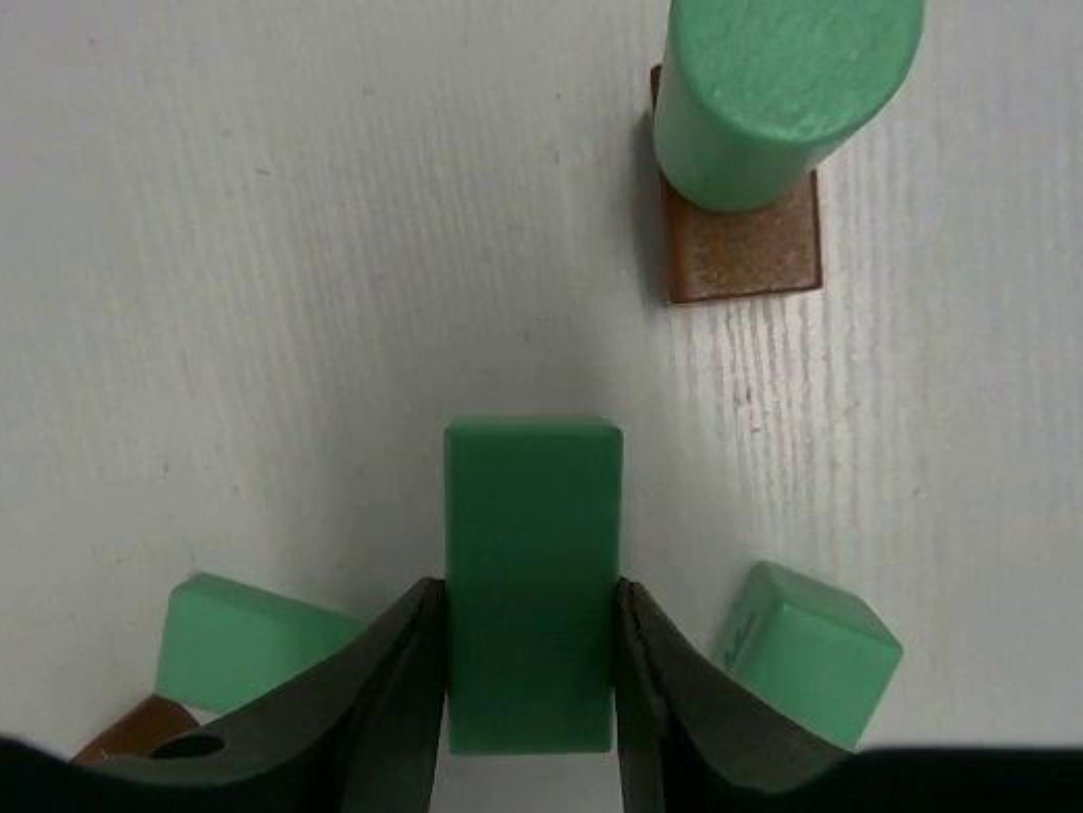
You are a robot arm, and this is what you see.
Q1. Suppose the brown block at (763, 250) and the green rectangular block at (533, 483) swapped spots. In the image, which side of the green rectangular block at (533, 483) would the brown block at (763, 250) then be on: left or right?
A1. Left

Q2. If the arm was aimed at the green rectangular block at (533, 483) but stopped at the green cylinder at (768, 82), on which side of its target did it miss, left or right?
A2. Right

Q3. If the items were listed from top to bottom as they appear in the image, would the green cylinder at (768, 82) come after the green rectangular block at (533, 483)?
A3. No

